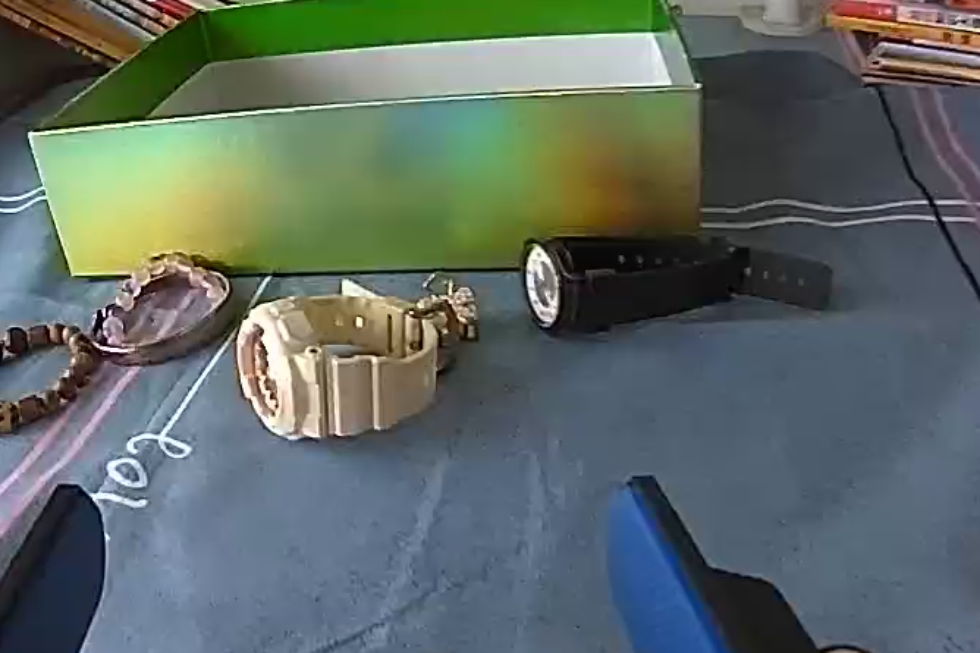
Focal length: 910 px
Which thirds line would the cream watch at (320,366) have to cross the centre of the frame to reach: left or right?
Right
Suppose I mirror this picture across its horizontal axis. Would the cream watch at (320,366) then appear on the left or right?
Left
